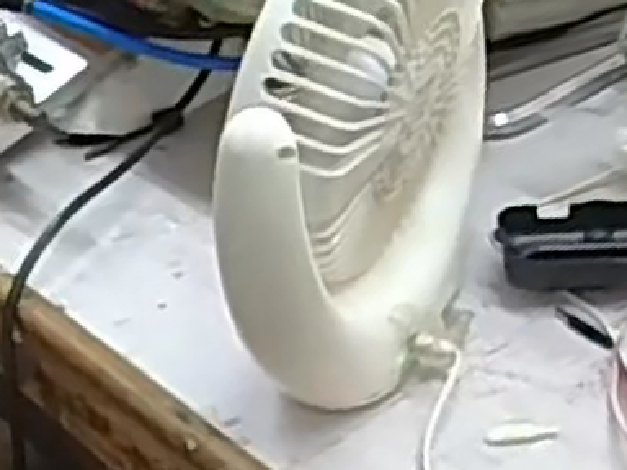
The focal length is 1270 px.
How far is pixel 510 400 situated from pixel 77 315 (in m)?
0.22

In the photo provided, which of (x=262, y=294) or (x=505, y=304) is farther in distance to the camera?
(x=505, y=304)

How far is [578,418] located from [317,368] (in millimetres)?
122

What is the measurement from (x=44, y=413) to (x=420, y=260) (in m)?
0.21

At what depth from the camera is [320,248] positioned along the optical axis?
0.51 m

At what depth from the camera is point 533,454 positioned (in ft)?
1.79

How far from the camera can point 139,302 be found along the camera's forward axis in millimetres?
646

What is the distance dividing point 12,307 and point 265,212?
217mm

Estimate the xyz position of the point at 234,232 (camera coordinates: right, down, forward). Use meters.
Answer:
(-0.030, -0.001, 0.479)

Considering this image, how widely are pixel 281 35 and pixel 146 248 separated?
0.25 metres

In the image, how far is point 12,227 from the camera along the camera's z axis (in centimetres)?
71.2

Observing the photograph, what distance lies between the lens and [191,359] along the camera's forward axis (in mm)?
606

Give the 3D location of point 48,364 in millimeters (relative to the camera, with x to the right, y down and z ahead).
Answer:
(-130, 63, 633)

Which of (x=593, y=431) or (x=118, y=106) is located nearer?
(x=593, y=431)

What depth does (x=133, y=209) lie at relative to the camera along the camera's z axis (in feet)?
2.38

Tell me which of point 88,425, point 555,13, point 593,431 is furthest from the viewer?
point 555,13

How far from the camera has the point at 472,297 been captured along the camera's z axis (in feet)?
2.08

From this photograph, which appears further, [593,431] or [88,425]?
[88,425]

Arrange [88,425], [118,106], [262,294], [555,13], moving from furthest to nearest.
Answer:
[555,13] > [118,106] > [88,425] > [262,294]

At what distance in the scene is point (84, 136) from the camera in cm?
78.0

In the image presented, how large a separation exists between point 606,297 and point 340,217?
0.597 feet

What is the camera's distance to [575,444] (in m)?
0.55

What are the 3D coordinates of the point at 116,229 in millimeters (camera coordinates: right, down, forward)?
(-109, -3, 707)
